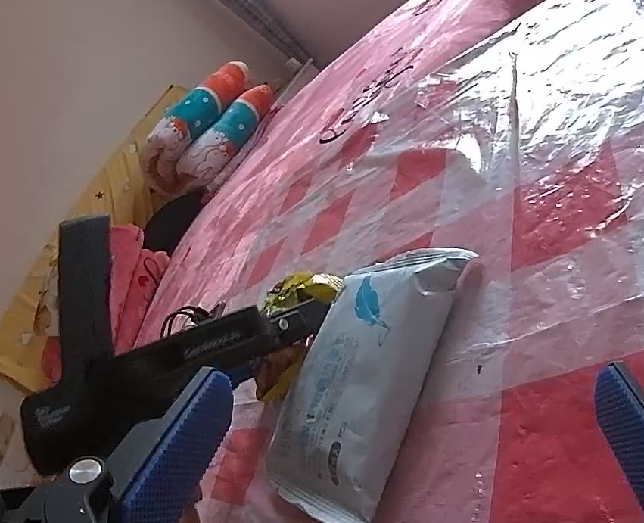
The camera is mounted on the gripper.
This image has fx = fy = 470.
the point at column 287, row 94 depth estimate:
8.6 ft
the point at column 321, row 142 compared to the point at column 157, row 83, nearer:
the point at column 321, row 142
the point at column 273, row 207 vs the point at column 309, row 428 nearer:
the point at column 309, row 428
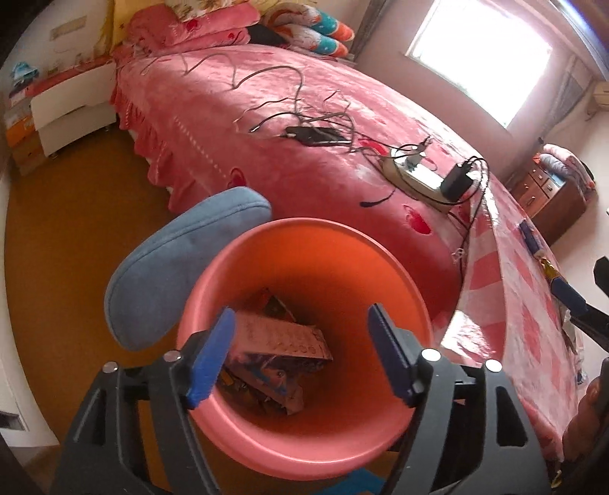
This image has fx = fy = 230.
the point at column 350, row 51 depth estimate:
6.8 ft
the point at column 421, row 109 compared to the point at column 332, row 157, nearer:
the point at column 332, row 157
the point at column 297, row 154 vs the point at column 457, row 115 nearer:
the point at column 297, row 154
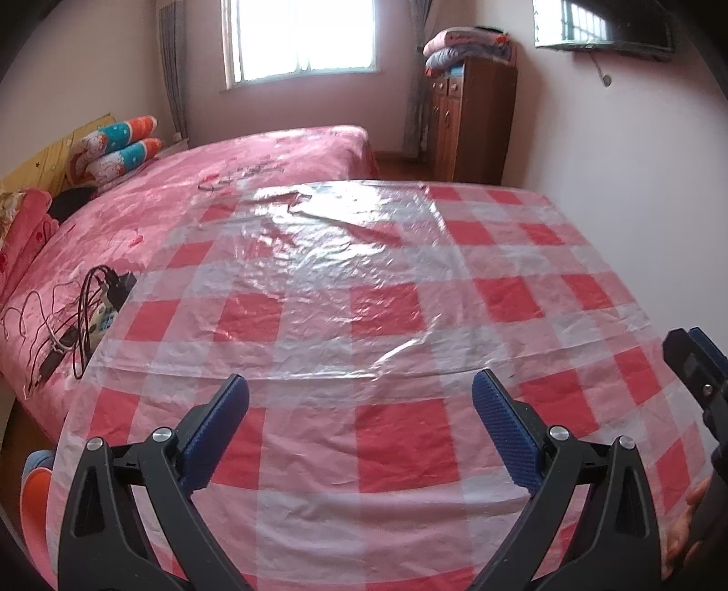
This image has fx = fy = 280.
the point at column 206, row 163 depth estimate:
3.4 ft
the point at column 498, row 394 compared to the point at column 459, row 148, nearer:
the point at column 498, row 394
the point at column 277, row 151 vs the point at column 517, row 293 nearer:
the point at column 517, row 293
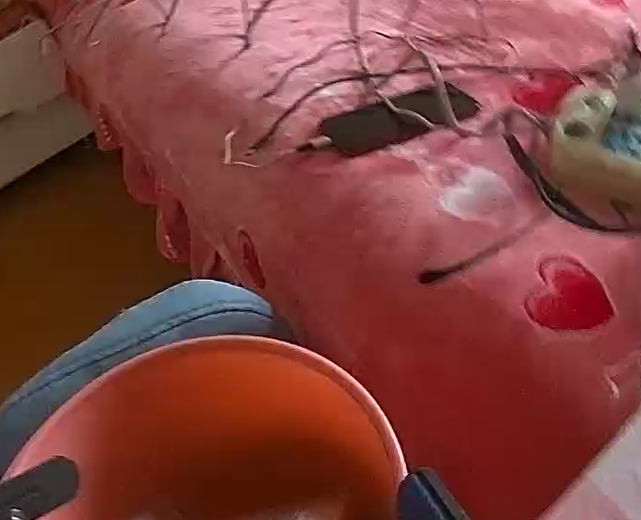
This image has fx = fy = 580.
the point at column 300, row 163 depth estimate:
1.6 ft
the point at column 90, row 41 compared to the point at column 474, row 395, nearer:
the point at column 474, row 395
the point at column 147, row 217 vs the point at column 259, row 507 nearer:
the point at column 259, row 507
